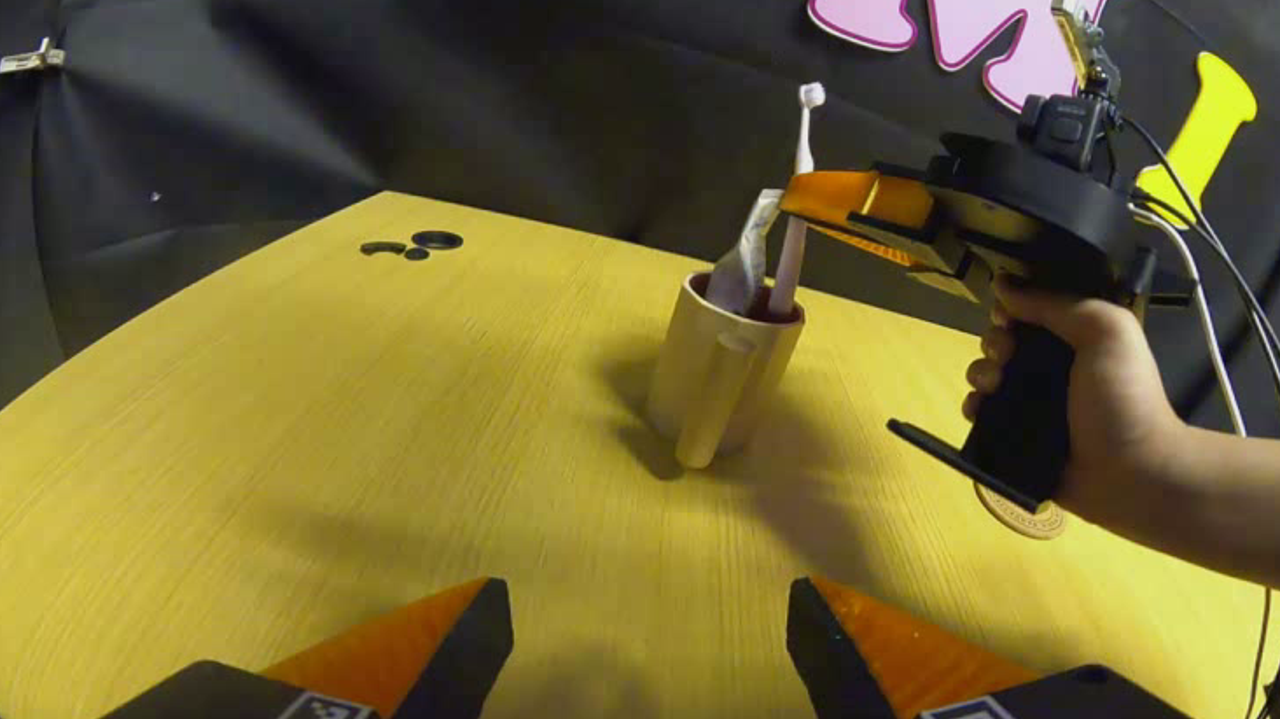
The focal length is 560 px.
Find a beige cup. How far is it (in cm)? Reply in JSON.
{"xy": [724, 354], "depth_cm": 25.0}
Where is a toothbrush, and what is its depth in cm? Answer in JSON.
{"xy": [779, 307], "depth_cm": 29.7}
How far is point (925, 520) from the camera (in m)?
0.313
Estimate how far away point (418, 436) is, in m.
0.278
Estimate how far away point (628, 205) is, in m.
0.600
